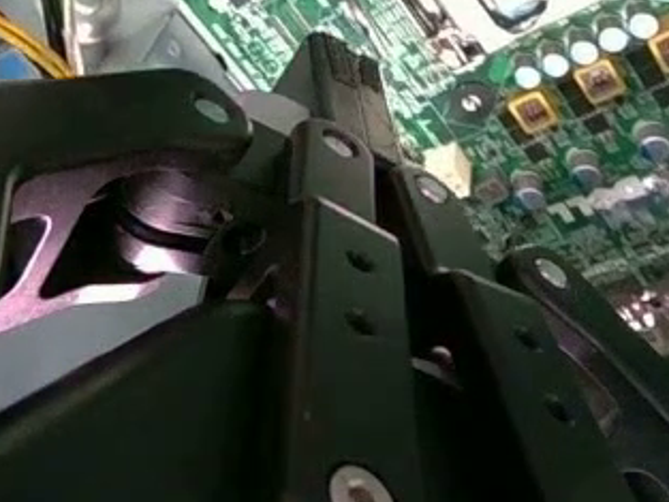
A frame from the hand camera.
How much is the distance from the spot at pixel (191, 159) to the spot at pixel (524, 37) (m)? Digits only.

0.131

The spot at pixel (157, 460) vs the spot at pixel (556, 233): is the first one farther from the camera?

nope

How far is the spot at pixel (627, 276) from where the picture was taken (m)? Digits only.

0.265

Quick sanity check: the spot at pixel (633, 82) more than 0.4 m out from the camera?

nope

